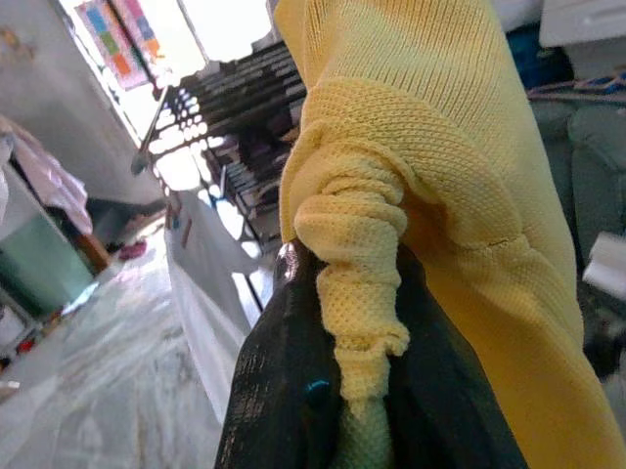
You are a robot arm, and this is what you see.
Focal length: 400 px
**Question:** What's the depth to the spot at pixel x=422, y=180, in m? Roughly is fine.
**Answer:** 0.07

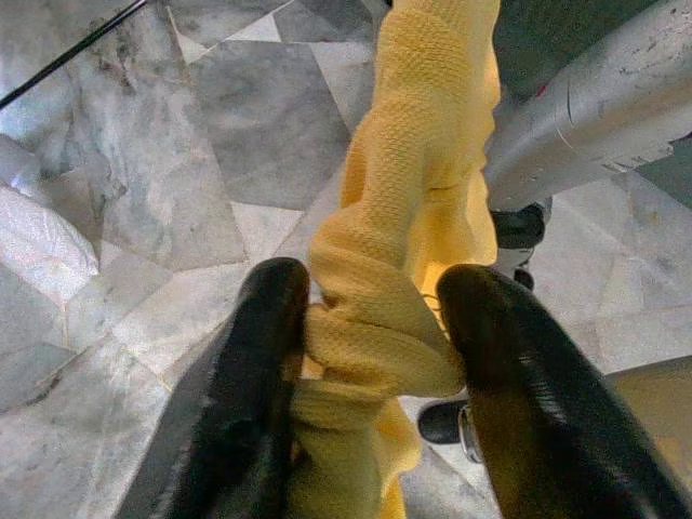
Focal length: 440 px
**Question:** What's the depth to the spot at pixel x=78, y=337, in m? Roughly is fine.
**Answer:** 0.87

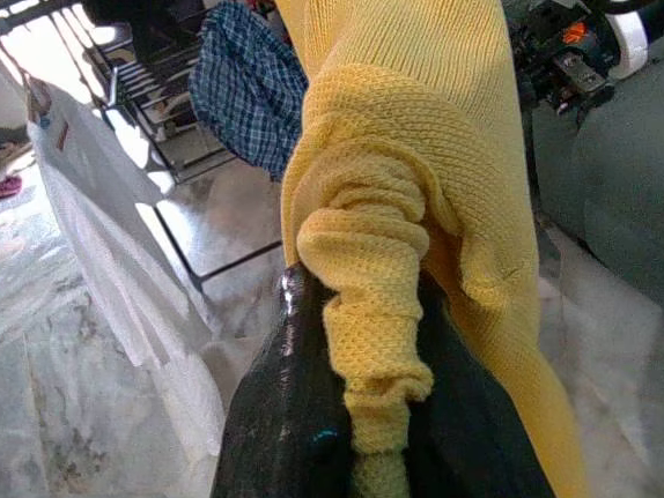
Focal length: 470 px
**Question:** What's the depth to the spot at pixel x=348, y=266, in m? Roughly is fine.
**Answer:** 0.07

